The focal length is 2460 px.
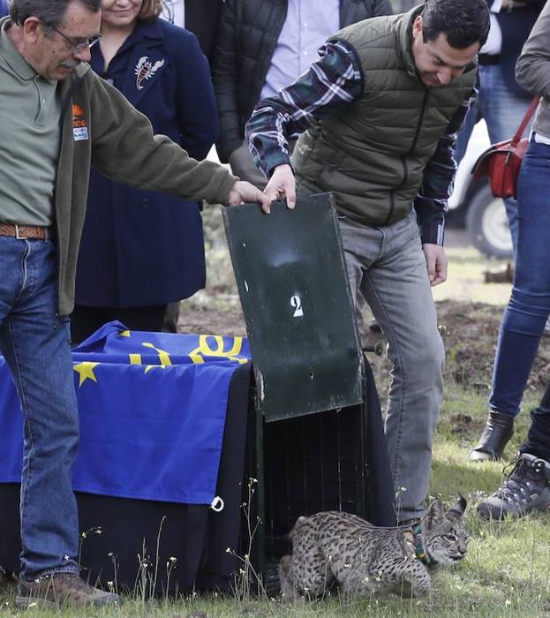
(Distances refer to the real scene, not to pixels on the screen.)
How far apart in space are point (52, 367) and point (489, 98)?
680 cm

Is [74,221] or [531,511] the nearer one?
[74,221]

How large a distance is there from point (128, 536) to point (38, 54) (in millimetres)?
1761

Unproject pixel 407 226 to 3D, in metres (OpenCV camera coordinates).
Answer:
(0.53, -0.33, 9.80)

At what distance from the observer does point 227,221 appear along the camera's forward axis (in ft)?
26.6

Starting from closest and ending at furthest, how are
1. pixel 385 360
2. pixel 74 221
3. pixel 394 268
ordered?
pixel 74 221
pixel 394 268
pixel 385 360

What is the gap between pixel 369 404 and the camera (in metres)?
8.68

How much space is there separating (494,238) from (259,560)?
636 inches

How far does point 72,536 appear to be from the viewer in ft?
26.9

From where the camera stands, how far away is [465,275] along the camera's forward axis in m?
21.3

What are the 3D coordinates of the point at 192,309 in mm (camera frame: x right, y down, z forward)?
(-599, 3, 17765)

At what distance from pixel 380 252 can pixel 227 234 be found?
1619mm

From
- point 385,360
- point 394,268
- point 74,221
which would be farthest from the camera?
point 385,360

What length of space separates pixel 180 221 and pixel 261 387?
8.57 feet

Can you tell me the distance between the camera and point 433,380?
31.9 ft

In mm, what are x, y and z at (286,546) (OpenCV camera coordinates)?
(42, 867, 8968)

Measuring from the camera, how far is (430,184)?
10076mm

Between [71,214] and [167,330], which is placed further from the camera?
[167,330]

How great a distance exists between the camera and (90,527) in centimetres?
847

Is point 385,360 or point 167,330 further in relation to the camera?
point 385,360

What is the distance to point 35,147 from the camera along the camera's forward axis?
7739 millimetres

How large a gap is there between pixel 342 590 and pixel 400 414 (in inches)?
63.3

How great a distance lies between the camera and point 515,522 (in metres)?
10.0
